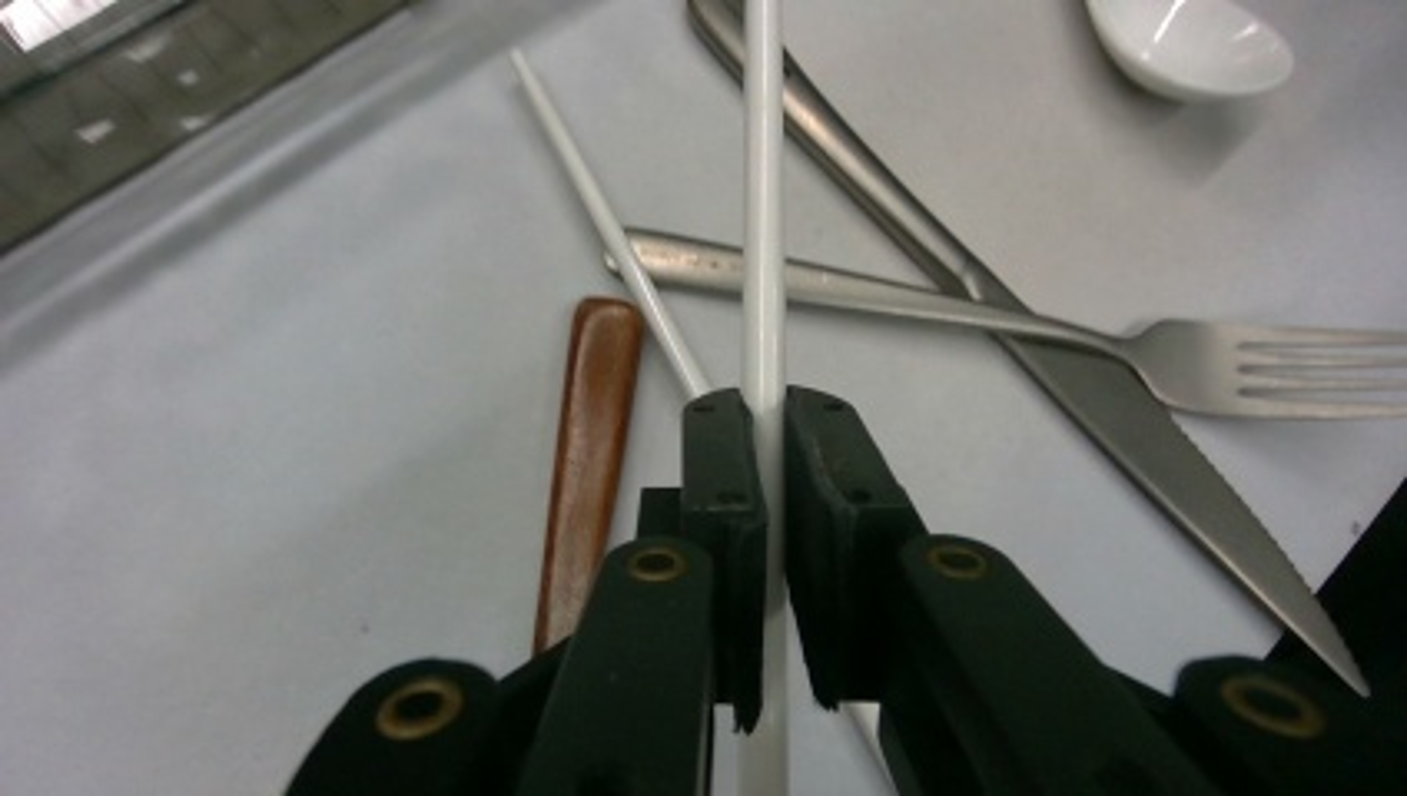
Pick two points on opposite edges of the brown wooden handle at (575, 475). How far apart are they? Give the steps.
Actual size ~ 1.3 cm
Endpoints: (555, 472), (614, 481)
Apparent size = sqrt((614 - 555)**2 + (481 - 472)**2) = 60 px
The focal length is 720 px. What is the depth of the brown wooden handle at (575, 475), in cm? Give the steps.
Depth = focal length * actual size / apparent size = 720 * 1.3 / 60 = 15.6 cm
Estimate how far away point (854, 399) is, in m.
0.171
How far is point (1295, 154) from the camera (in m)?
0.206
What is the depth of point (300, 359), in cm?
15.8
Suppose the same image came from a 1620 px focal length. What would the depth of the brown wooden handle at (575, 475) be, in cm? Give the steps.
Depth = focal length * actual size / apparent size = 1620 * 1.3 / 60 = 35.1 cm
